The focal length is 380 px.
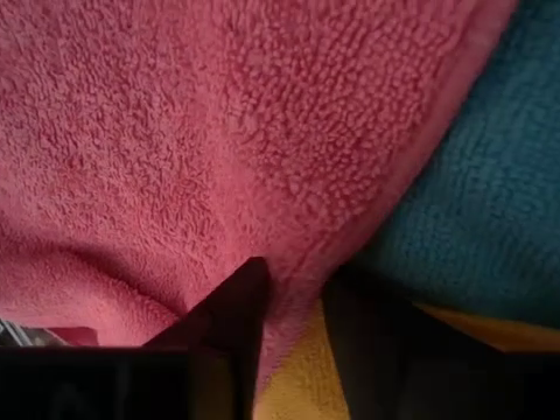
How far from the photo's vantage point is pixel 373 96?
0.076 meters

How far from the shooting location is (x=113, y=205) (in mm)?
143

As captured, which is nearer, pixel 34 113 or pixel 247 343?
pixel 247 343

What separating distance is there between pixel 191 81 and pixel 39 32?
55 mm

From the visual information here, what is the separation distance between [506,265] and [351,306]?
0.033 m

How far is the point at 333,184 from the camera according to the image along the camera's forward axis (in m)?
0.087

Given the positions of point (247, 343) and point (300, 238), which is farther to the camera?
point (300, 238)

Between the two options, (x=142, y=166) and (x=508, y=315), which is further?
(x=142, y=166)

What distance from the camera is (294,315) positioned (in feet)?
0.347

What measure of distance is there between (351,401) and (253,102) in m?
0.073

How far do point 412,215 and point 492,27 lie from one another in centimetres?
3.9

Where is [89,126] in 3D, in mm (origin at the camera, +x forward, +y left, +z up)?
(127, 66, 29)

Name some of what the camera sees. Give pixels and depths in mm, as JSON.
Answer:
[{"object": "pink towel", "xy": [123, 152], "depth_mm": 128}]

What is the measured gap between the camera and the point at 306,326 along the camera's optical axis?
10.9 centimetres

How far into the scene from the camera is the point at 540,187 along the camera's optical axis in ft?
0.233

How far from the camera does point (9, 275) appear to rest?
18.1cm

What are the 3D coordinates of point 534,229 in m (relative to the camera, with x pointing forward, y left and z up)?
(0.074, -0.049, -0.004)

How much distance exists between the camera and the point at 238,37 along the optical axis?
0.084 meters
